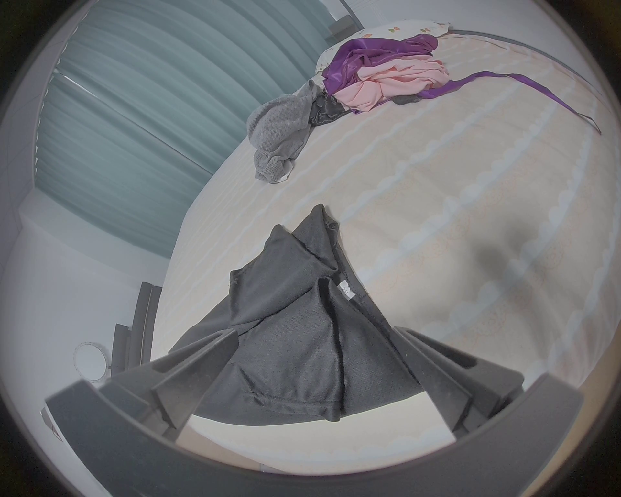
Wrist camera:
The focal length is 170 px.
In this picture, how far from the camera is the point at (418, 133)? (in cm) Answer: roughly 17.7 cm
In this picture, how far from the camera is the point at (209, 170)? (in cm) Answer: roughly 134.8 cm
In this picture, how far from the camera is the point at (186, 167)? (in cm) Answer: roughly 125.0 cm
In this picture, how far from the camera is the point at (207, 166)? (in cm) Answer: roughly 131.9 cm
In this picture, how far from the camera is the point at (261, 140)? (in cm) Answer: roughly 31.0 cm
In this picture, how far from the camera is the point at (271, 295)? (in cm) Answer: roughly 20.4 cm
